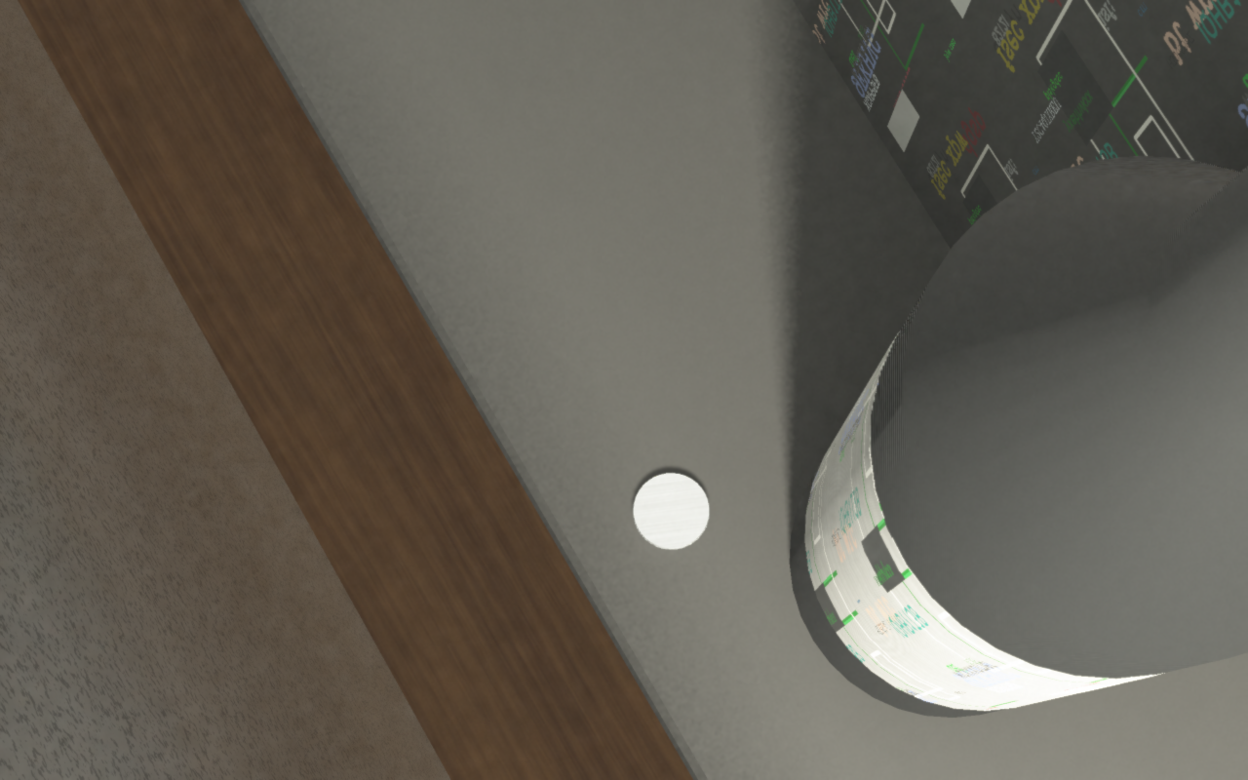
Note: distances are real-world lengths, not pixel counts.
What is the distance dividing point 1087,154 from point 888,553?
10.0 centimetres

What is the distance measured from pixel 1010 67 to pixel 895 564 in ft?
0.389

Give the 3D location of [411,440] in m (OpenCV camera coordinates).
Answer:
(-0.135, 0.032, 1.177)

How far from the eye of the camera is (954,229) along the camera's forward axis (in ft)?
1.505

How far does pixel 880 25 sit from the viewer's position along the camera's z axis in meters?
0.432

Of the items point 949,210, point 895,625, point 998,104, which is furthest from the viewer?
point 949,210

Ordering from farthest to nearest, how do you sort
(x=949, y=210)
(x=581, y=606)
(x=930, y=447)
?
(x=581, y=606) > (x=949, y=210) > (x=930, y=447)

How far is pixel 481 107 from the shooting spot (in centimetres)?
47.8

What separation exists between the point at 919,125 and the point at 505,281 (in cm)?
11.0

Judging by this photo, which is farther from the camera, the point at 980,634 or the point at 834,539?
the point at 834,539

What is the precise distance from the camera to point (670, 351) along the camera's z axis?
46.4 cm

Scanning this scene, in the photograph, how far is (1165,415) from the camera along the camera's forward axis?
0.733ft

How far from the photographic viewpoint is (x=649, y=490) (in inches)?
17.90

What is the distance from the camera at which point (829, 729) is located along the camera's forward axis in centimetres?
44.4

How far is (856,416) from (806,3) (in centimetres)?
17.3

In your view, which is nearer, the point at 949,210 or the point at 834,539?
the point at 834,539

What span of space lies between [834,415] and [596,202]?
0.081 metres

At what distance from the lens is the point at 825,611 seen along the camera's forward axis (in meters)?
0.408

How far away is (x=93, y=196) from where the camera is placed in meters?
0.989

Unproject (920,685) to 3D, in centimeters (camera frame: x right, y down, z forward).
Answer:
(6.2, 6.1, 38.5)

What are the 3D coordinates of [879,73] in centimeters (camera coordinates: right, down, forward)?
(6.2, -7.7, 45.0)

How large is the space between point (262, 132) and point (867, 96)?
81.7 cm
